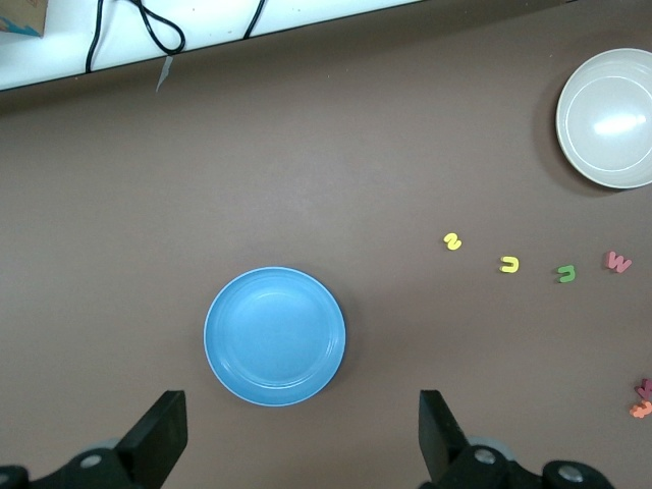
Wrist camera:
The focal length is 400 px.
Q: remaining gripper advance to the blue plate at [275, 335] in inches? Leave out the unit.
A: 16
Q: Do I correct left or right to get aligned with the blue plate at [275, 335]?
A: left
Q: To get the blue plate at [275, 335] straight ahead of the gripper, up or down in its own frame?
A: down
